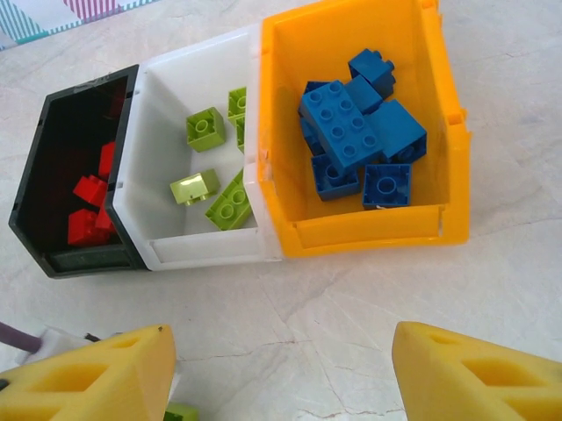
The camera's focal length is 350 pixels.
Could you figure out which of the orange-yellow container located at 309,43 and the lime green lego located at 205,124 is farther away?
The lime green lego
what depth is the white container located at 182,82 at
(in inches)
12.6 inches
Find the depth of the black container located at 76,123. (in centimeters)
36.5 centimeters
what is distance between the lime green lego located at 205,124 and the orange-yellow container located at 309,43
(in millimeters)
126 millimeters
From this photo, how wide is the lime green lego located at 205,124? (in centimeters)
3.8 centimeters
